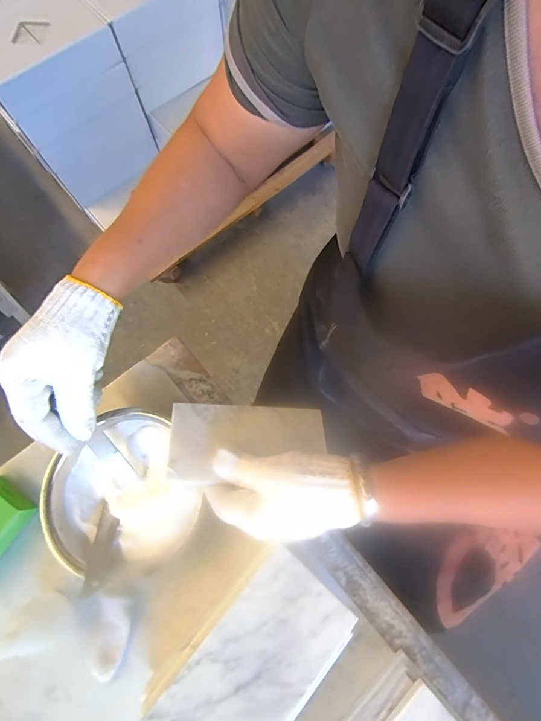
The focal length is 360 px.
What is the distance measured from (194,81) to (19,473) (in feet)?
4.773

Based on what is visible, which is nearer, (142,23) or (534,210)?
(534,210)

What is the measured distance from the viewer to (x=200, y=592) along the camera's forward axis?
34.4 centimetres

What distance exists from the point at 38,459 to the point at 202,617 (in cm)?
23.1

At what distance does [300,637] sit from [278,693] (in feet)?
0.122

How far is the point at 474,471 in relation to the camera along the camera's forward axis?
0.262 m

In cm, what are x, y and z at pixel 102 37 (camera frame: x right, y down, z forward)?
(-47.5, -91.4, 101.5)

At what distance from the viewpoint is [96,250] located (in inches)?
12.15

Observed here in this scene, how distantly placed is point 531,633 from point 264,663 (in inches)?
48.38

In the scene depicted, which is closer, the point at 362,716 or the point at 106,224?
the point at 362,716

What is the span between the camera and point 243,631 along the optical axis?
263 millimetres

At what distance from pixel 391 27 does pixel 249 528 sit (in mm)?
328

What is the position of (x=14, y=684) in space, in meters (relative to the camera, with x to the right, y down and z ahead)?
(-0.227, 0.288, 0.319)

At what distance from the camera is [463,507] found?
0.259 meters

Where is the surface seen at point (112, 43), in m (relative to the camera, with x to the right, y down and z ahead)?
(-0.458, -0.919, 1.041)

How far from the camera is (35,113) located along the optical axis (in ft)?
3.336

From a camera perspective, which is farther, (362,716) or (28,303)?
(28,303)

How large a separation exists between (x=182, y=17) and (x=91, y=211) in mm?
675

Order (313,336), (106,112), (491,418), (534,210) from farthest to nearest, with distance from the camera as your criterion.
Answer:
(106,112), (313,336), (491,418), (534,210)

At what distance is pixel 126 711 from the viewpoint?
31.4cm

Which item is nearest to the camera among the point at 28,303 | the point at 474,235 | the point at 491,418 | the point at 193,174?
the point at 474,235

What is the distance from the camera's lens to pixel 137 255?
32.0cm

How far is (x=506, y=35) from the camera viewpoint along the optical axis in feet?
0.471
